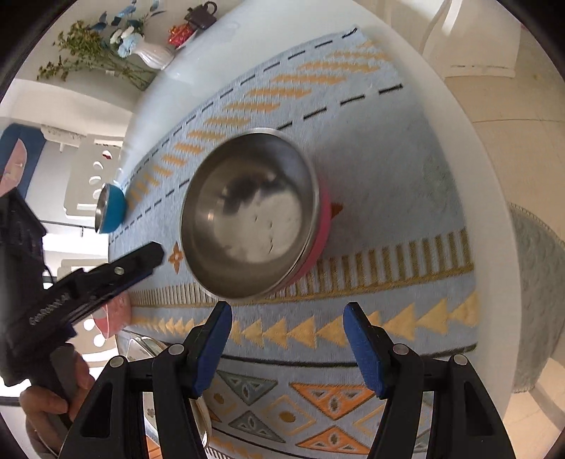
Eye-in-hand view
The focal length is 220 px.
Work out whether the surface at (278, 87) or the blue steel bowl located at (111, 208) is the more distant one.
The blue steel bowl located at (111, 208).
What distance separates the pink bowl located at (115, 314) from the camera? No need to be exact. Don't use digits.
Thirty-one centimetres.
Quick check: how far is the blue steel bowl located at (111, 208) from the pink bowl located at (115, 314)? No need to be exact. Don't use digits.
Twenty-two centimetres.
Of the two, the surface at (427, 201) and the surface at (98, 272), which is closest to the camera?
The surface at (98, 272).
How far from the camera would you say the surface at (310, 379) is? No need to be exact. Don't use digits.
Sixteen centimetres.
The surface at (286, 125) and the surface at (179, 259): which one is nearer to the camera?
The surface at (286, 125).
